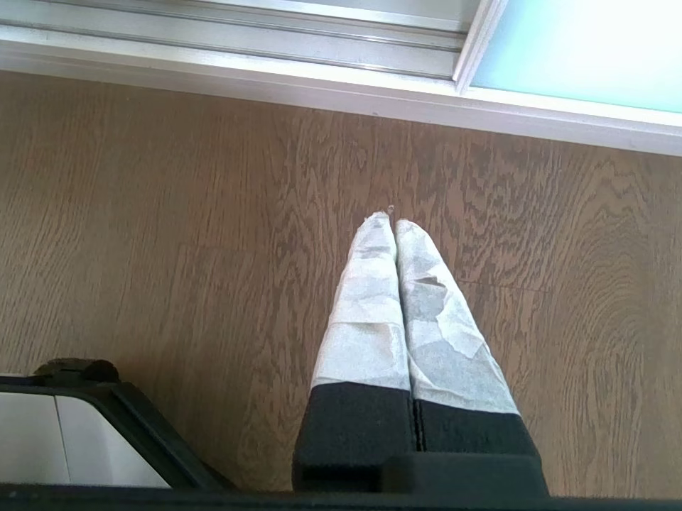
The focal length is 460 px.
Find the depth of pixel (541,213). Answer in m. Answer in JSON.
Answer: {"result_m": 0.630}
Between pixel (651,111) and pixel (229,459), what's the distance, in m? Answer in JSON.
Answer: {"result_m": 0.698}
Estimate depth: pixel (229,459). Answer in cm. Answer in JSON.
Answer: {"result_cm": 59.2}
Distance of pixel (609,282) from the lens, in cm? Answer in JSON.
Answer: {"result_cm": 61.7}
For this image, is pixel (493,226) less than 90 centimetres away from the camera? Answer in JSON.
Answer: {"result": true}
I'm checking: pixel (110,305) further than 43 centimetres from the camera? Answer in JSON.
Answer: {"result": true}
